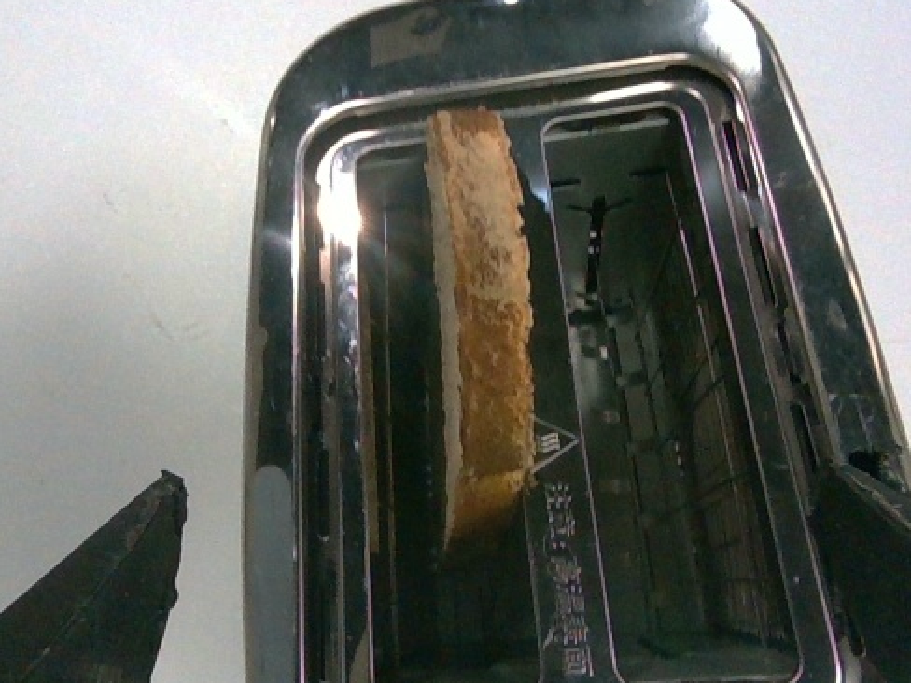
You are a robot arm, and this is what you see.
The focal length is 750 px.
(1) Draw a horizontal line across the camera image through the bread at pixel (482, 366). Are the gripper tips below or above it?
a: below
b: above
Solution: a
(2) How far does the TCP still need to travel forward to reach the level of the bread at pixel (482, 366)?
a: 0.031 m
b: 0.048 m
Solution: b
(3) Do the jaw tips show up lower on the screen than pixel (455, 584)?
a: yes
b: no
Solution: b
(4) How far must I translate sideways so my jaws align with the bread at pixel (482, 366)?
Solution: right by 0.007 m
